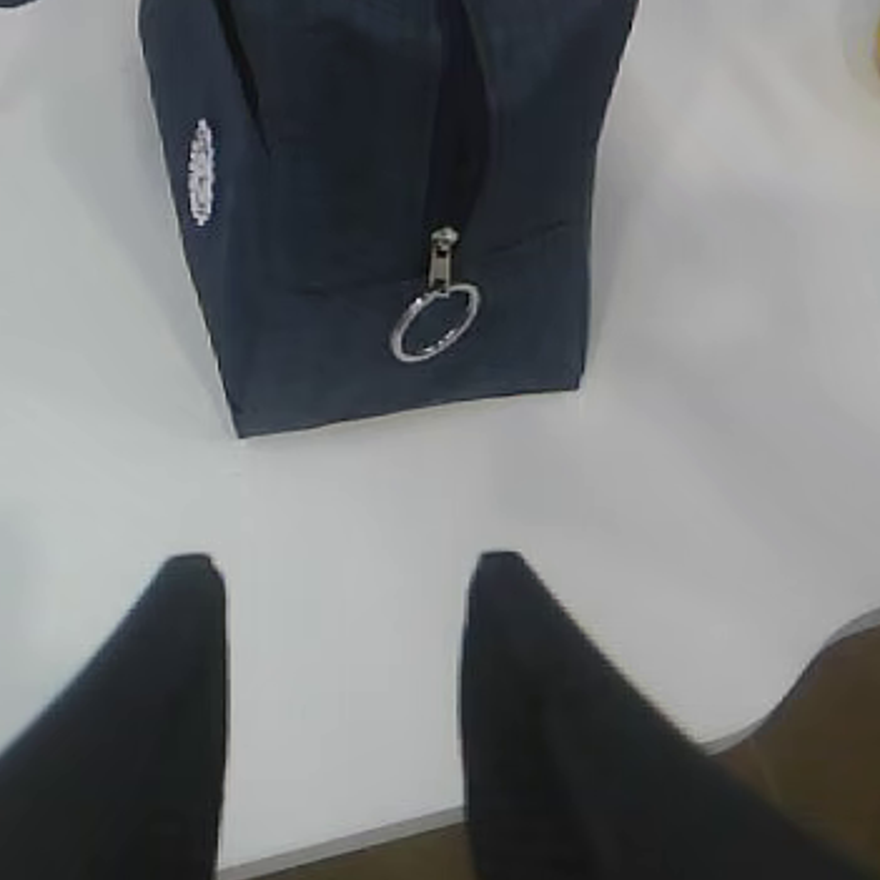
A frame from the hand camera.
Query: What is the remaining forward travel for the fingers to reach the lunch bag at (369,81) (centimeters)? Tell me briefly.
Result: Estimated 20.4 centimeters.
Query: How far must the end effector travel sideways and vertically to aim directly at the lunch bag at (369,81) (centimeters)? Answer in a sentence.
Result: You'd go 0.8 centimeters right and 2.1 centimeters up.
